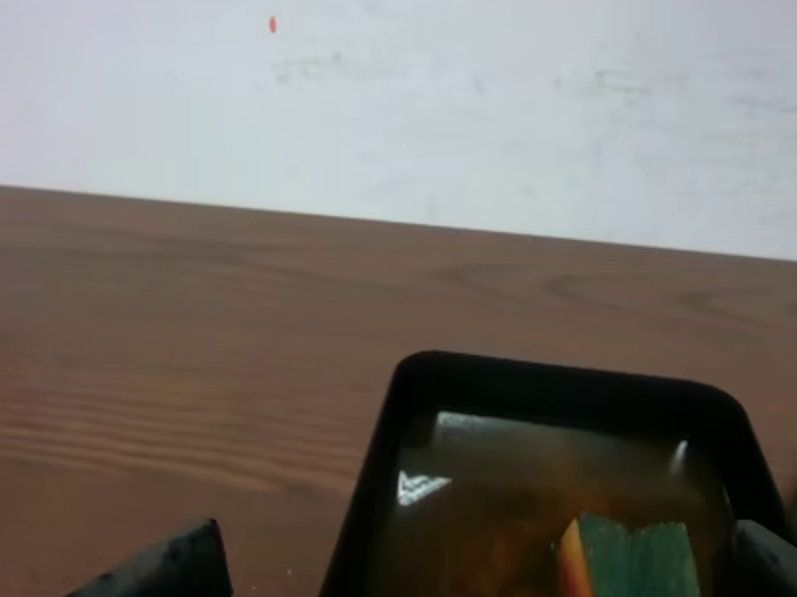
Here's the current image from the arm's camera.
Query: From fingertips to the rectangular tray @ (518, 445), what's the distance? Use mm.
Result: about 265 millimetres
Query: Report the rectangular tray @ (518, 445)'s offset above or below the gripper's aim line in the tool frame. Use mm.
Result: down 144 millimetres
